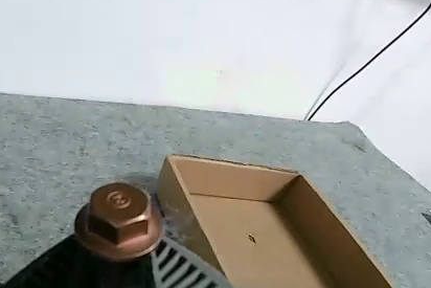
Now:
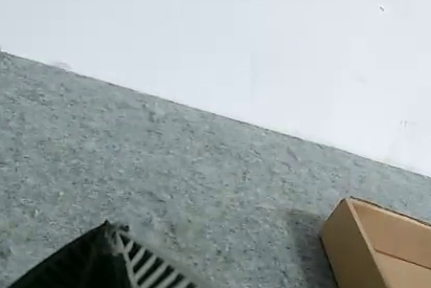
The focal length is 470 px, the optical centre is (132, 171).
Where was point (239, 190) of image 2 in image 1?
[77, 166]
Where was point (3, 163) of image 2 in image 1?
out of view
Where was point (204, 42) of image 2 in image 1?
[20, 31]
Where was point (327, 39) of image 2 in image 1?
[134, 11]
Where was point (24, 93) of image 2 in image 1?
out of view
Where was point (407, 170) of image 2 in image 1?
[232, 112]
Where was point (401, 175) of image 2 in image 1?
[226, 118]
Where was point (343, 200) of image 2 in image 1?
[166, 158]
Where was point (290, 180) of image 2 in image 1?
[126, 146]
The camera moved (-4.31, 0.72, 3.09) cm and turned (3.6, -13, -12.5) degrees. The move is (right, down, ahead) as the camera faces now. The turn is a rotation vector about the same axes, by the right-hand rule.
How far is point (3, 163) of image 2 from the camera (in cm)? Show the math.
In image 1: out of view, so can't triangulate
Depth by eye ≈ 31.6 cm
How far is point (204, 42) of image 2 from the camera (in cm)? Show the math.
In image 1: (20, 31)
Lens distortion: small
With the camera's turn undone = (20, 31) rotated by (-3.6, 13, 12.5) degrees = (157, 56)
Disparity in x = 157 - 204 = -47 px
Pixels from centre = 157 - 132 = 25 px
Depth = (focal length × move right - pixels from centre × move ahead) / disparity = (470 × (-4.31) - 25 × 3.09) / (-47) = (-2025.7 - 77.25) / (-47) = -2102.95 / (-47) = 44.7 cm
